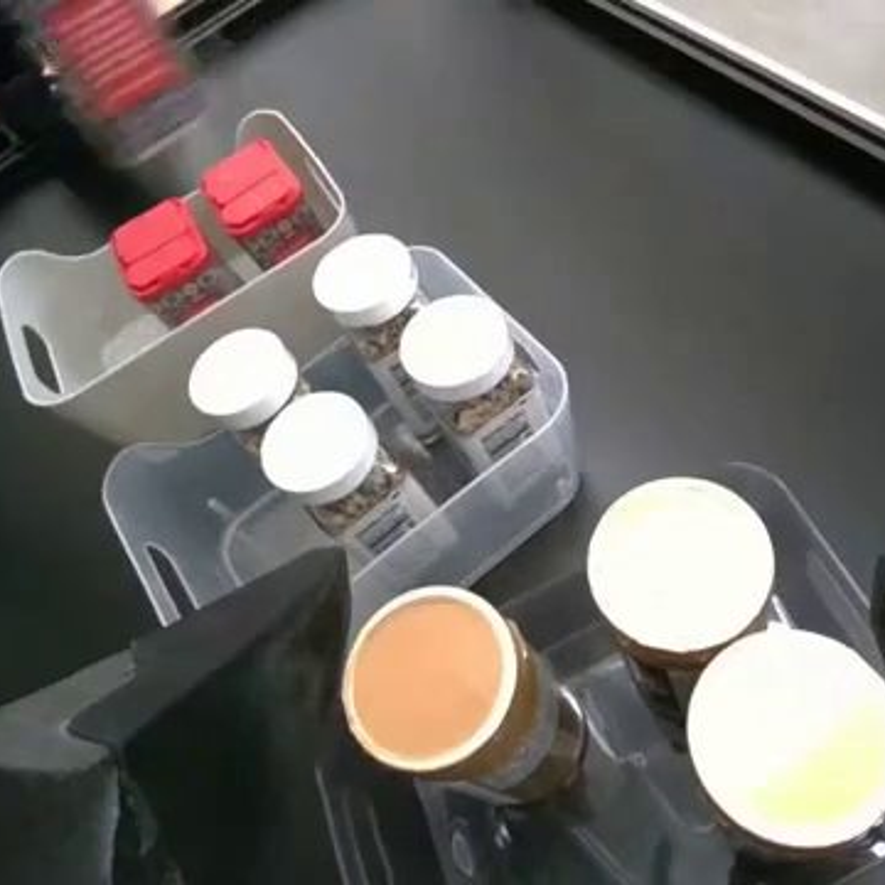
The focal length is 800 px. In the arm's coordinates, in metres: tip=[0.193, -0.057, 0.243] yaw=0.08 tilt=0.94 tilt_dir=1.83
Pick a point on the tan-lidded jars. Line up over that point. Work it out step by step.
Tan-lidded jars: at (679, 564)
Going straight down, the gripper lands at: (690, 758)
Error right in the picture ≈ 0.003 m
Error up in the picture ≈ 0.057 m
Picture right, in the arm's axes = (cos(yaw), sin(yaw)) = (cos(0.08), sin(0.08)) = (0.997, 0.080)
Picture up, in the arm's axes = (-sin(yaw), cos(yaw)) = (-0.080, 0.997)
Move = error right · picture right + error up · picture up = 0.003 · (0.997, 0.080) + 0.057 · (-0.080, 0.997) = (-0.002, 0.057) m
Target = tip + move = (0.193, -0.057) + (-0.002, 0.057) = (0.191, 0.000) m
Distance to move = √((-0.002)² + 0.057²) = 0.057 m
Lined up to begin with (within 0.02 m)? 0.057 ≥ 0.02, so no
